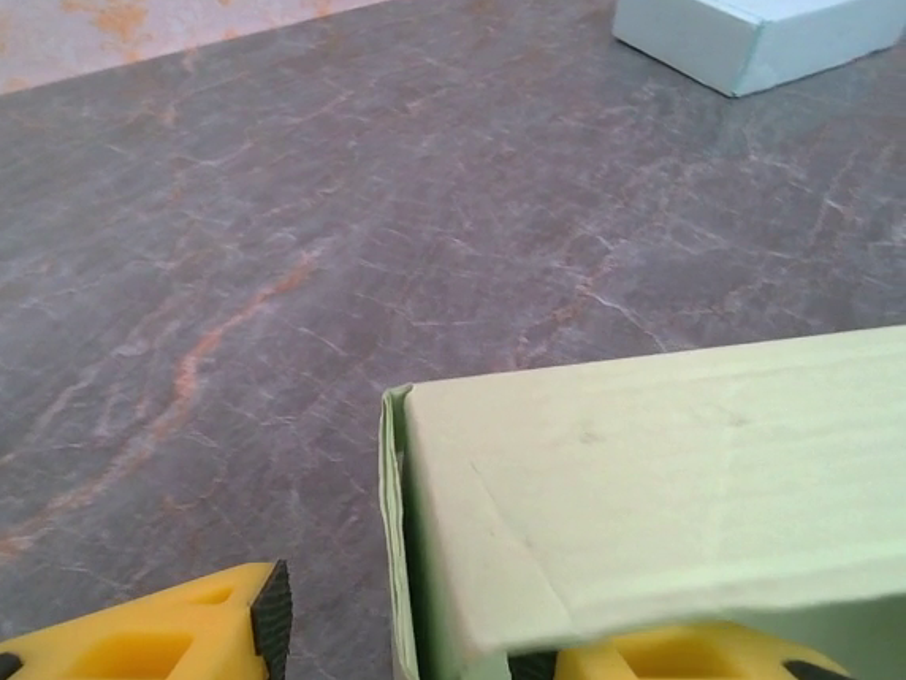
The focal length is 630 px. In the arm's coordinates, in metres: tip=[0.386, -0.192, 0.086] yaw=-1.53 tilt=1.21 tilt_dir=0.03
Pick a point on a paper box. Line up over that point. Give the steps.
Paper box: at (566, 506)
Where the gripper would land: (399, 592)
Error right in the picture ~ 0.021 m
Error up in the picture ~ 0.002 m
Picture right, in the arm's axes = (cos(yaw), sin(yaw)) = (cos(-1.53), sin(-1.53)) = (0.041, -0.999)
Picture up, in the arm's axes = (-sin(yaw), cos(yaw)) = (0.999, 0.041)
Move = error right * picture right + error up * picture up = 0.021 * (0.041, -0.999) + 0.002 * (0.999, 0.041) = (0.003, -0.021) m
Goal = tip + move = (0.386, -0.192) + (0.003, -0.021) = (0.389, -0.213) m
Length of the move = sqrt(0.003**2 + (-0.021)**2) = 0.021 m
Lined up before moving (within 0.02 m)? 0.021 >= 0.02, so no
